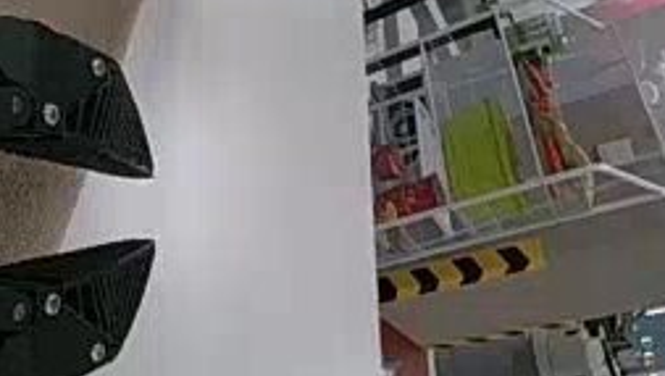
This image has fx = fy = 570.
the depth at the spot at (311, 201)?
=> 51.9cm.
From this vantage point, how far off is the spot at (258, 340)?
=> 39.0cm.
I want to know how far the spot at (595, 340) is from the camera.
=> 799.7cm.
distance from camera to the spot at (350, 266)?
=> 54.4cm.
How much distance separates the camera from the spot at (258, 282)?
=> 41.0cm.
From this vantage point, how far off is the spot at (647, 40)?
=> 189.2cm.
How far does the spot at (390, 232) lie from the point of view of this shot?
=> 187.5cm.
